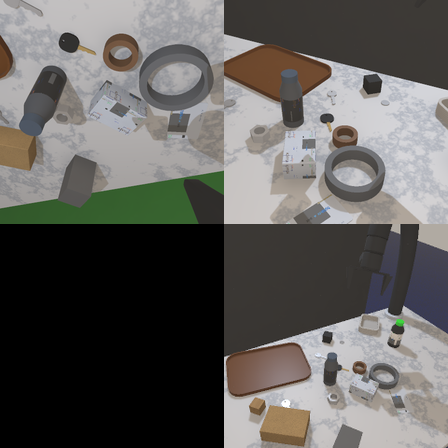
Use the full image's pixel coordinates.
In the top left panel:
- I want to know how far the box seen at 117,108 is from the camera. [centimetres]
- 37.1cm
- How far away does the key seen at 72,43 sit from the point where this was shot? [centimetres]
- 34.3cm
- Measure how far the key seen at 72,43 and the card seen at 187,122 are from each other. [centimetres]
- 23.2cm
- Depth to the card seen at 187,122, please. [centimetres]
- 42.9cm
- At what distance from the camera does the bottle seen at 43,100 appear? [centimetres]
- 31.9cm
